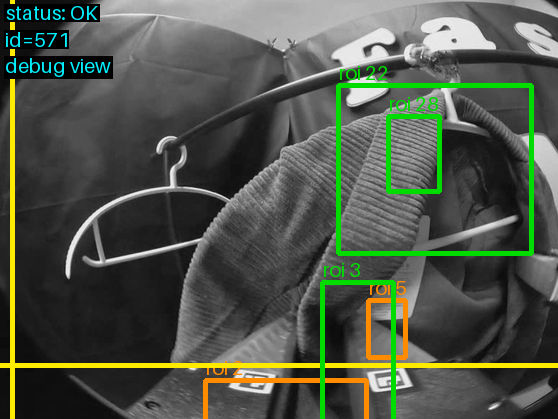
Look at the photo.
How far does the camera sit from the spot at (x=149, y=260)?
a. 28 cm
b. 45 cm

b

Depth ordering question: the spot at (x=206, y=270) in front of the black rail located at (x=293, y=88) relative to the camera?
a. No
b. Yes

b

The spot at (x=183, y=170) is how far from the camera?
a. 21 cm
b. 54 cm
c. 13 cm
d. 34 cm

b

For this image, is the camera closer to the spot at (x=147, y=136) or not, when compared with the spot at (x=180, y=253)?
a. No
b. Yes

a

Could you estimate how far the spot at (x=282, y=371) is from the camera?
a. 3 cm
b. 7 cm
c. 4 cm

b

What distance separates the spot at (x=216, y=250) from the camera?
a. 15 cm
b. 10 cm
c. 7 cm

b

